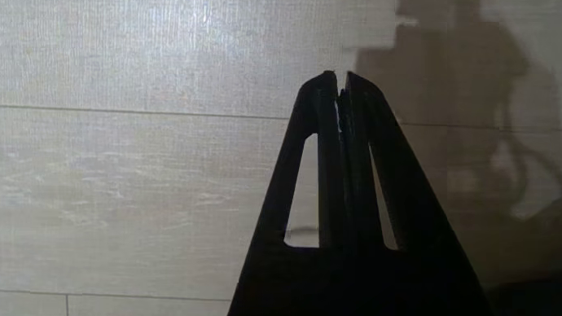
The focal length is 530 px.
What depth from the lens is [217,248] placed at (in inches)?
21.81

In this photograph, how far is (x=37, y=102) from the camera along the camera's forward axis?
515 mm

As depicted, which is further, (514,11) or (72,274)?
(72,274)

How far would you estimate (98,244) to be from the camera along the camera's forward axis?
55.5 centimetres

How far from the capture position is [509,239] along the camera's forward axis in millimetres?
548

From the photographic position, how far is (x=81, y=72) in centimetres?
50.6

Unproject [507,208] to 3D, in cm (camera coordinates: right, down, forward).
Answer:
(23.1, 5.1, 53.9)

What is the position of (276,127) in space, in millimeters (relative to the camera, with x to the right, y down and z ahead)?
(-4, -31, 518)

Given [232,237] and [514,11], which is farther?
[232,237]

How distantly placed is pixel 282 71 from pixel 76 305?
0.329 m

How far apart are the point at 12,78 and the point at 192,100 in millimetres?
175

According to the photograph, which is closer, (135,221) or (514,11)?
(514,11)

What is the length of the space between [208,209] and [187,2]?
20.5cm

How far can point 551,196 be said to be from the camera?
53.5 centimetres

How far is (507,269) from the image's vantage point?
55.7cm

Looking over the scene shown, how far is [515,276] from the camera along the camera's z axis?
55.9 centimetres

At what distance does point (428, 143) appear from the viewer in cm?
52.1

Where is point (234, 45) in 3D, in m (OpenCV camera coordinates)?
(-0.043, -0.108, 0.497)

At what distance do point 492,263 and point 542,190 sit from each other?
91 millimetres

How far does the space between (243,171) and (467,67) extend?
0.241m

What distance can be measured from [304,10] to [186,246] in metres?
0.265
